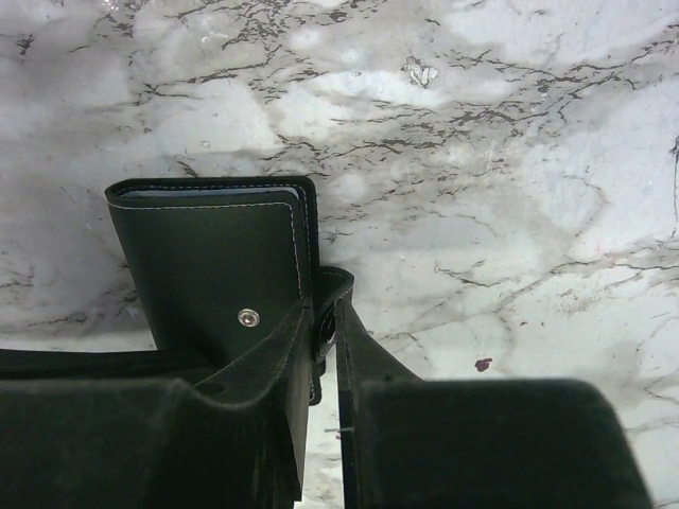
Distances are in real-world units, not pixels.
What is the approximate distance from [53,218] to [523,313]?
0.682 ft

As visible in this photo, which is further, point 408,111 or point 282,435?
point 408,111

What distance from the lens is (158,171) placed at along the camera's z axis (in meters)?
0.16

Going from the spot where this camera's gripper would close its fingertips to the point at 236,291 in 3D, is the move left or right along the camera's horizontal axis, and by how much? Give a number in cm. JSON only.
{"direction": "left", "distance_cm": 3.5}

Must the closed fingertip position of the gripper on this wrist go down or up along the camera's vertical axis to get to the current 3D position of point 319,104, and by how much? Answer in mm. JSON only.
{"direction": "up", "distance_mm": 73}

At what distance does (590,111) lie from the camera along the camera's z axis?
0.474ft

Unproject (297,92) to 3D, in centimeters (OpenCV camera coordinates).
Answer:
(-1.6, -5.7, 14.3)

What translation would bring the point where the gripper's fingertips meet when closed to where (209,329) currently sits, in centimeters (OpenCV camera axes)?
(-4.9, 1.0, 2.1)

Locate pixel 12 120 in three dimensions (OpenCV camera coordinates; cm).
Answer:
(-12.0, -5.0, 14.9)

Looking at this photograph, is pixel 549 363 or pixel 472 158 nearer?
pixel 472 158

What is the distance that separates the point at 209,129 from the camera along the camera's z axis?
0.15 metres

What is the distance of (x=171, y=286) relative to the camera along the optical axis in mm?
161

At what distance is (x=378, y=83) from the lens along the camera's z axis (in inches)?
5.54

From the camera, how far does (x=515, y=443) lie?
0.100 feet

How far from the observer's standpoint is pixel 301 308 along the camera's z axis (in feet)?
0.45

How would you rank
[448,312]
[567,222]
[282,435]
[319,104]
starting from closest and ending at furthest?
[282,435] → [319,104] → [567,222] → [448,312]

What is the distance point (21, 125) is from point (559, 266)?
218 millimetres

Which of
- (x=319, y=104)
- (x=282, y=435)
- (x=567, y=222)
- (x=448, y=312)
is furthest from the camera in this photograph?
(x=448, y=312)

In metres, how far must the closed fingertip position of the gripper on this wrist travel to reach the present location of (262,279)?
0.03

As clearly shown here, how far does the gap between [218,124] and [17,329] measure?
150 mm

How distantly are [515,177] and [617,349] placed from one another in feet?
0.37

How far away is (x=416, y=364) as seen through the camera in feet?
0.68

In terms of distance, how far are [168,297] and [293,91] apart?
0.09 meters

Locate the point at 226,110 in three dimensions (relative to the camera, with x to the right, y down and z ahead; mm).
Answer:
(-41, -52, 146)

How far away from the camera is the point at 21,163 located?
0.517 feet

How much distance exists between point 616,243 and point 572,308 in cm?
3.5

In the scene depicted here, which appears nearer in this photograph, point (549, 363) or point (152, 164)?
point (152, 164)
